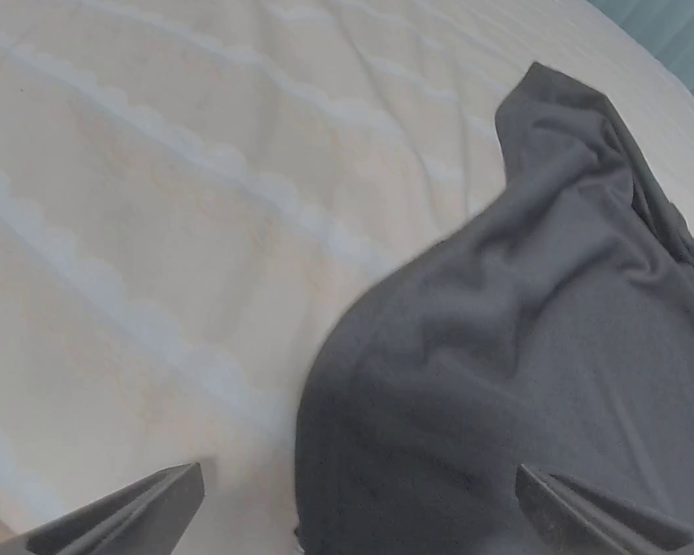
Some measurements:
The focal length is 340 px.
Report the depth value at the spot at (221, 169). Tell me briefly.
153 mm.
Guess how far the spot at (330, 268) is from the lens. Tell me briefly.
Looks like 145 mm.
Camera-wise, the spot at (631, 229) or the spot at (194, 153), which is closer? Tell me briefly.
The spot at (194, 153).
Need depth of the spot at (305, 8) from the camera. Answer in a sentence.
The spot at (305, 8) sits about 232 mm away.
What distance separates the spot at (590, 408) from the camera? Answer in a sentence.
That's 142 mm.
